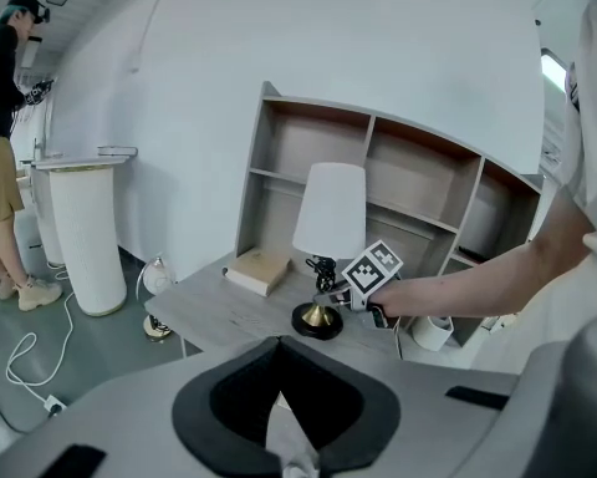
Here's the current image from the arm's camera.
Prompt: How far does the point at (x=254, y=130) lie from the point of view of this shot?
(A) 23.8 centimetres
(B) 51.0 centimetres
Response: (B)

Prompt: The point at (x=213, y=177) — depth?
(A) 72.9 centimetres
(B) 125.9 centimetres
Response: (A)

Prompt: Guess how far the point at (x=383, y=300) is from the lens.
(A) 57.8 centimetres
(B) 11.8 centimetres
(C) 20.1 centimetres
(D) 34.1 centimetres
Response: (D)

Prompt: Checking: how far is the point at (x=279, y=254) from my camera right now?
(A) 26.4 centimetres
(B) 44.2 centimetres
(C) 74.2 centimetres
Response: (C)

